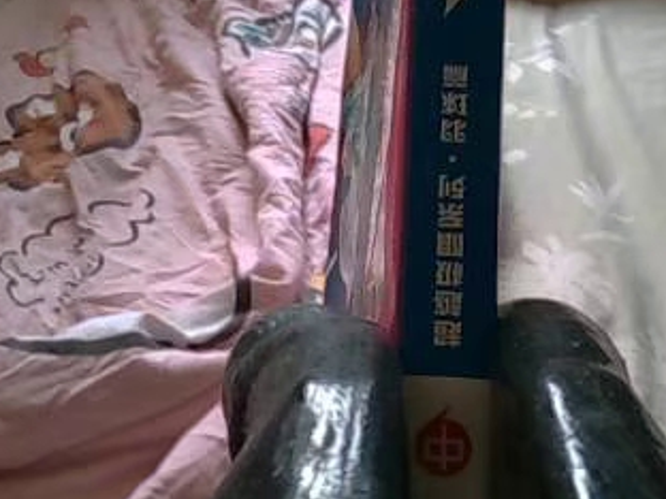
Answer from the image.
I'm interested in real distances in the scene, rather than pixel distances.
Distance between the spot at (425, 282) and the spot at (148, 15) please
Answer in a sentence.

That's roughly 40.8 inches.

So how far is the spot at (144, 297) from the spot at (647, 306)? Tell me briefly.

13.3 inches or so.

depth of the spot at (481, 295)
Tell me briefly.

3.4 inches.

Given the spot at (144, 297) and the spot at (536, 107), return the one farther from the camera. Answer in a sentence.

My answer is the spot at (536, 107).

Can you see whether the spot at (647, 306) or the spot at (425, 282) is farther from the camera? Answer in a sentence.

The spot at (647, 306), it's more distant.

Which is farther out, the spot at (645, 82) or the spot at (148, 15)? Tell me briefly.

the spot at (148, 15)

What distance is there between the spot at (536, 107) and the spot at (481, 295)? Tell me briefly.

27.8 inches

